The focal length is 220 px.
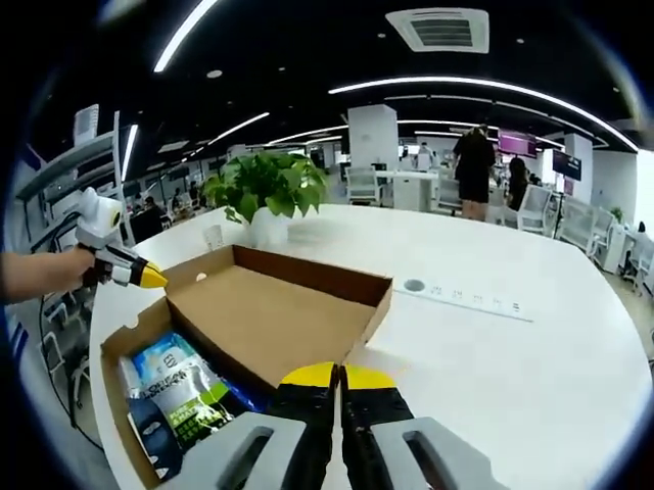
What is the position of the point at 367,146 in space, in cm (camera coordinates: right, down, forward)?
(77.2, -291.4, 480.8)

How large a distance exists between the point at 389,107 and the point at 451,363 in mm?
6013

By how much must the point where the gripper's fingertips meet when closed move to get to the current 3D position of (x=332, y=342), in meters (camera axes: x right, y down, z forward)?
(-0.015, 0.019, 0.064)

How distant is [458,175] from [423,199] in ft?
2.35

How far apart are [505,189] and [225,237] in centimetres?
302.8

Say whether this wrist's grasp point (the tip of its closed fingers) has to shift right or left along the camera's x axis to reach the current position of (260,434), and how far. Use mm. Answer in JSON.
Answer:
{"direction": "left", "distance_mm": 35}

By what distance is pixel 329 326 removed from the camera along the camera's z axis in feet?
0.70

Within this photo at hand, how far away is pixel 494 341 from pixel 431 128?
659.6cm

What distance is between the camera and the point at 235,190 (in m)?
0.51

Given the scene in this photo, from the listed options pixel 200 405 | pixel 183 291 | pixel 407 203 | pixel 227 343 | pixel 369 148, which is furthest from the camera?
pixel 369 148

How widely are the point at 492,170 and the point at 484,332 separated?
8.595 ft

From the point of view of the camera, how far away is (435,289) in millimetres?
380

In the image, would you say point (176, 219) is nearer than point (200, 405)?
No

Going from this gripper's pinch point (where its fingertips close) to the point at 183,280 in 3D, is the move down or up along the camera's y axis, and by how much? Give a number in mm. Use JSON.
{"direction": "up", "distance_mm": 27}

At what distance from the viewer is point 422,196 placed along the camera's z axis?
9.169 feet

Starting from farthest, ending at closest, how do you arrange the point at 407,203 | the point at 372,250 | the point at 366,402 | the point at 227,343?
the point at 407,203
the point at 372,250
the point at 227,343
the point at 366,402

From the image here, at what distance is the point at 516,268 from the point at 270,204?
0.65 metres

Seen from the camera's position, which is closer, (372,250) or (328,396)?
(328,396)

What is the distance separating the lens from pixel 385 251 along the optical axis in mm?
550

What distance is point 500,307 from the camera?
0.30 m

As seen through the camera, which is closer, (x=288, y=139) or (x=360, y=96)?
(x=360, y=96)

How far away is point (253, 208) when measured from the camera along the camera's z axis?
1.579ft

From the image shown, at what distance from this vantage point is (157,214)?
1950 mm

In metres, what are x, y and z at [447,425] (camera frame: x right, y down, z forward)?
(0.116, 0.171, 0.157)

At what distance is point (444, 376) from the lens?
21.6 cm

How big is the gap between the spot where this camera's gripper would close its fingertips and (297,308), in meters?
0.13

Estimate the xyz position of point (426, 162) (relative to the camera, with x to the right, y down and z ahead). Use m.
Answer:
(2.182, -2.427, 4.509)
